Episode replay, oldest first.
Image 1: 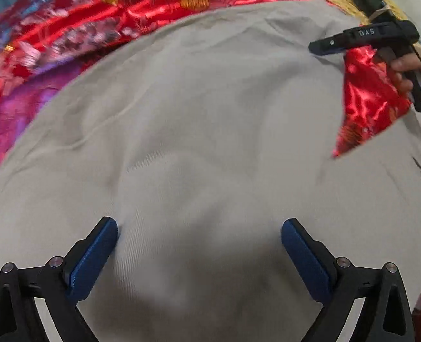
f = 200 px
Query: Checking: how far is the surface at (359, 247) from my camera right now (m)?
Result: about 0.128 m
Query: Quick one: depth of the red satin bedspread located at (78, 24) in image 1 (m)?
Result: about 0.179 m
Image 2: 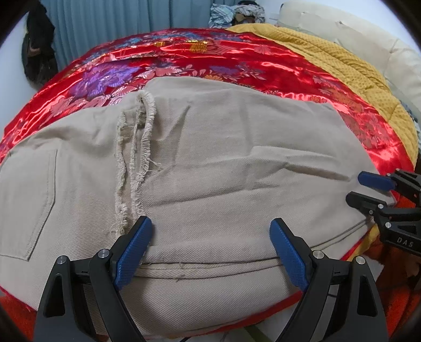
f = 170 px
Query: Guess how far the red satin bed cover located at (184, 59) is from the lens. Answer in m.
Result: about 0.325 m
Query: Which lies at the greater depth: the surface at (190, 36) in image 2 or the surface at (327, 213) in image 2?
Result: the surface at (190, 36) in image 2
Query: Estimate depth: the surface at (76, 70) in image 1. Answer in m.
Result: about 0.154 m
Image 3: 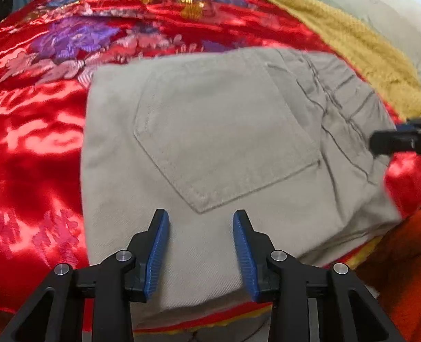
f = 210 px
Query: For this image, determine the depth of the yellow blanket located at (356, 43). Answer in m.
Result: about 0.618 m
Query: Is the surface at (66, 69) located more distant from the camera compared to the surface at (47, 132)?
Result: yep
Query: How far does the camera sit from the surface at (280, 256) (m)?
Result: about 0.078 m
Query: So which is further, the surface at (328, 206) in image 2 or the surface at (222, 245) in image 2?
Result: the surface at (328, 206) in image 2
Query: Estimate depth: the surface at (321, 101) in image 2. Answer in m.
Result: about 0.259 m
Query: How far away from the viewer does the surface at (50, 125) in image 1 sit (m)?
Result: about 0.131 m
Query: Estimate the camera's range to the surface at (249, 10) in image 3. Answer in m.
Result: about 0.539 m
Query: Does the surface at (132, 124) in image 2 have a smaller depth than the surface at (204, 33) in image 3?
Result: yep
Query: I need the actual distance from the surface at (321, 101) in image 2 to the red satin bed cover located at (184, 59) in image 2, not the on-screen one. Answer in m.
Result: about 0.312 m
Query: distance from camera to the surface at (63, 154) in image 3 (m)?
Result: about 0.149 m
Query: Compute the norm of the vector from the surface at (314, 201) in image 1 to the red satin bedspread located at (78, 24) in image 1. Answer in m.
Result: about 0.355 m
